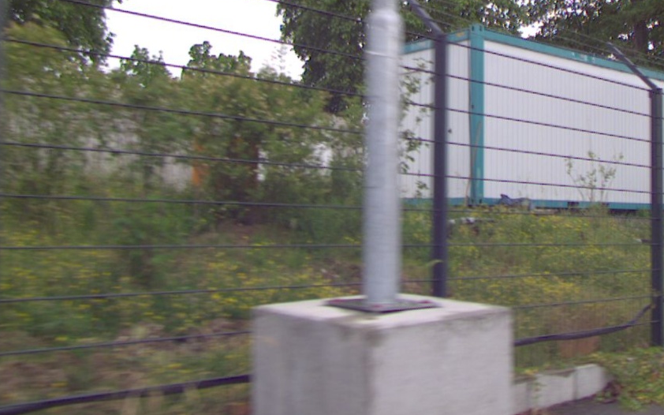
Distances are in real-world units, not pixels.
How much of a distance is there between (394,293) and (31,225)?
333 centimetres

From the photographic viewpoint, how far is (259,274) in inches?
261

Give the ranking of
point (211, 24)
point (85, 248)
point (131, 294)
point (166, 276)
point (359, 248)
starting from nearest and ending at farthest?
point (211, 24)
point (131, 294)
point (166, 276)
point (85, 248)
point (359, 248)

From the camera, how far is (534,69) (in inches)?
515

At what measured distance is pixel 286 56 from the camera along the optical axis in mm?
8859

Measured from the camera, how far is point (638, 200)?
48.9 ft

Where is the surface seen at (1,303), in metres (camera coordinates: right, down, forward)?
(-2.10, 0.59, 5.21)

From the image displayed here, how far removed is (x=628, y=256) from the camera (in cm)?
880

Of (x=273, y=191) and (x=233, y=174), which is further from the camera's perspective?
(x=273, y=191)

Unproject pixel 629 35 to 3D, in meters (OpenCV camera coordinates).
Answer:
(21.97, -12.25, 55.88)

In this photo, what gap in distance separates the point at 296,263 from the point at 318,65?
1986 inches

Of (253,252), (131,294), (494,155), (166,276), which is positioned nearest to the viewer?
(131,294)

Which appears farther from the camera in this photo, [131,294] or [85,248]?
[85,248]

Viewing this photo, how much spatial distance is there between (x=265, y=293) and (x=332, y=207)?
2375 millimetres

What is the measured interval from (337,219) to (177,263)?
2180 millimetres

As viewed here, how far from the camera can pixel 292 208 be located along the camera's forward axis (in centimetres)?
861

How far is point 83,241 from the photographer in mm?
6059

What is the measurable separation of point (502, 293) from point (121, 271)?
124 inches

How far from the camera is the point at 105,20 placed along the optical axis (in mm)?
44089

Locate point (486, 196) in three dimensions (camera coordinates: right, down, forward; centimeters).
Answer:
(247, -18, 1234)

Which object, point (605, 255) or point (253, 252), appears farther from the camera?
point (605, 255)

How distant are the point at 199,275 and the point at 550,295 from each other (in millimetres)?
3030

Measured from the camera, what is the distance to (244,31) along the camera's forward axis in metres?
3.89
